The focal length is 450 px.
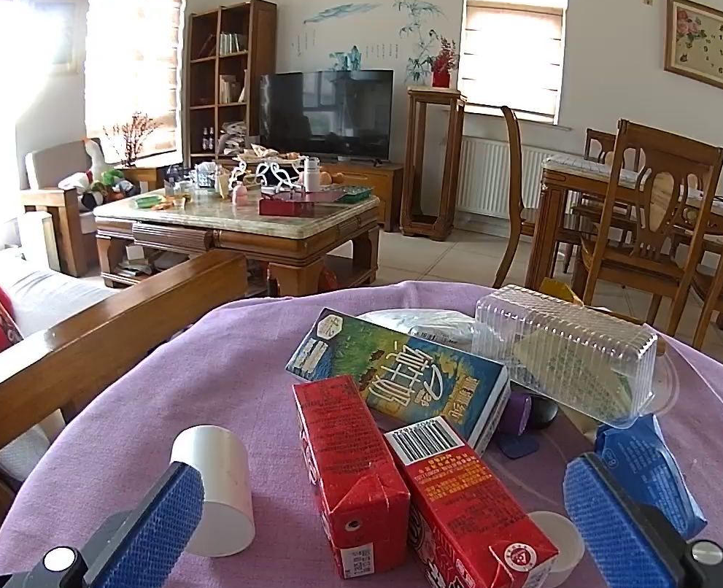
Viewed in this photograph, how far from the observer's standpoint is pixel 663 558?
2.25 inches

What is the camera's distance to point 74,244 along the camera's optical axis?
2468mm

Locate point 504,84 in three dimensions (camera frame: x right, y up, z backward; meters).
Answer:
(1.140, 1.750, -3.304)

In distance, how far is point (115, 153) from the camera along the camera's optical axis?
11.215ft

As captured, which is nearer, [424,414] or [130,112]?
[424,414]

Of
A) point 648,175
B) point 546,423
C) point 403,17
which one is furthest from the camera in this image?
point 403,17

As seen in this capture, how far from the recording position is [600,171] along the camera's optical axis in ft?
5.776

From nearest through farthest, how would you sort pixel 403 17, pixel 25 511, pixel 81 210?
1. pixel 25 511
2. pixel 81 210
3. pixel 403 17

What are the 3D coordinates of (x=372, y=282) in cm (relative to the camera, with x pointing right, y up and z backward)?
(6.1, 6.4, -253.9)

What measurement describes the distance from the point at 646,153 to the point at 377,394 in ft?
5.306

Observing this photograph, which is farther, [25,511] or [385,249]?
[385,249]

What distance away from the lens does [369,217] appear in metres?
2.307

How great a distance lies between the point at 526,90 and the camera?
3.251 m

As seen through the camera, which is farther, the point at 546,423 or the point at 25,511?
the point at 546,423

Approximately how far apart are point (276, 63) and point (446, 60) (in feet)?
5.853

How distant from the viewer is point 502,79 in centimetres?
329.8

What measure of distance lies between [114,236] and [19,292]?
83.4 centimetres

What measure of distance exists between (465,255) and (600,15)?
7.583 feet

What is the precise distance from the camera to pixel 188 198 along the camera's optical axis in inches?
89.31

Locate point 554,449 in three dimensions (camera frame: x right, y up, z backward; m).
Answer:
(0.112, -0.089, -0.234)

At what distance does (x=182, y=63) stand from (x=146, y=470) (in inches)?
184.25

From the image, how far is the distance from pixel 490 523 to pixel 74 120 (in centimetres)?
399.4

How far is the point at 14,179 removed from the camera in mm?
2566
